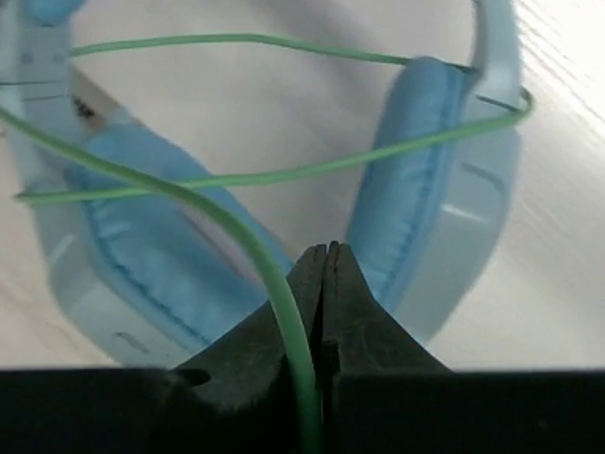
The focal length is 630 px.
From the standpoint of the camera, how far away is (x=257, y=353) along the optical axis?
0.086 metres

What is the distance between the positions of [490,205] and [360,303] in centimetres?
11.1

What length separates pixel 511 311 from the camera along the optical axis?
0.352m

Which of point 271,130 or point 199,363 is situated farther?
point 271,130

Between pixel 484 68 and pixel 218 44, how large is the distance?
18.7cm

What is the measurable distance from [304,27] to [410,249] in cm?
18.5

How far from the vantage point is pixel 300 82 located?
1.133 ft

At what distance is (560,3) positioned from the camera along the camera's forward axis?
0.324 meters

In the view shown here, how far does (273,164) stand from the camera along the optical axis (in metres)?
0.354

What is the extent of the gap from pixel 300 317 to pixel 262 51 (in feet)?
0.894

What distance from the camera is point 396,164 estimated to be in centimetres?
20.3

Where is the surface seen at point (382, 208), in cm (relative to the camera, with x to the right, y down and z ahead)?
(2.6, -0.6, 20.5)

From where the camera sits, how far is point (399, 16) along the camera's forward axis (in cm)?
33.4

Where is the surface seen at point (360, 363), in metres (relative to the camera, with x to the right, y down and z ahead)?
(0.007, 0.017, 0.080)

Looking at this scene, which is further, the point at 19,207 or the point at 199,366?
the point at 19,207

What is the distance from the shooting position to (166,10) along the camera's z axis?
1.141 feet

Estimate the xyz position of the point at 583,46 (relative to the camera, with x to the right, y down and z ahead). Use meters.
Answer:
(0.155, -0.099, 0.326)

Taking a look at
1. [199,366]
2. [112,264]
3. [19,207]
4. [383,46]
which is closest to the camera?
[199,366]

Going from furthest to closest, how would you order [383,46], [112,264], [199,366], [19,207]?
1. [19,207]
2. [383,46]
3. [112,264]
4. [199,366]

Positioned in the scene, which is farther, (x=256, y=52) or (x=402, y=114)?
(x=256, y=52)

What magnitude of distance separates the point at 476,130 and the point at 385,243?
0.048 meters

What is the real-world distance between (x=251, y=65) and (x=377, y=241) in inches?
7.06

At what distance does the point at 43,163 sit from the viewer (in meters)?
0.214
